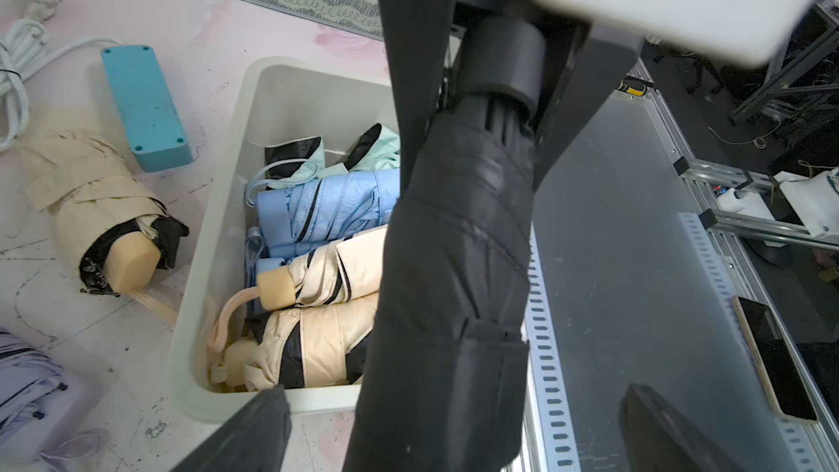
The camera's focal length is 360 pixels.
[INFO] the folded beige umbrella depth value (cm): 30.1
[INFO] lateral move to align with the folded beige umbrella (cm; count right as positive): -30.4
